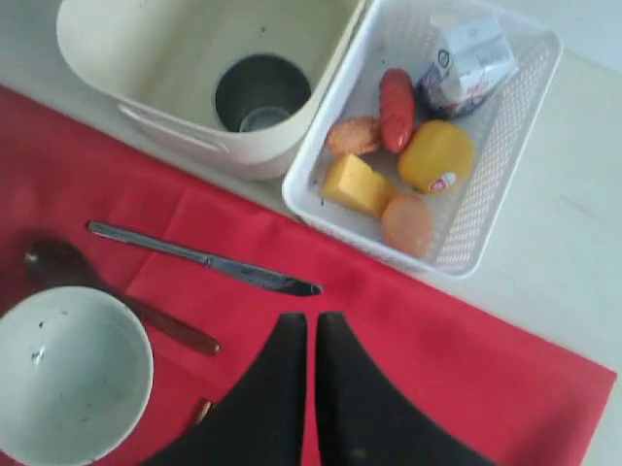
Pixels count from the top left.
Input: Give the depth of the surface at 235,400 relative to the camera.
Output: about 0.078 m
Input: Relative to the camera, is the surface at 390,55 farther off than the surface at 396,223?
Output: yes
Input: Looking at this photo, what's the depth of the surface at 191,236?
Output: about 0.416 m
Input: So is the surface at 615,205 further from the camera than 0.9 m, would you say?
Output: no
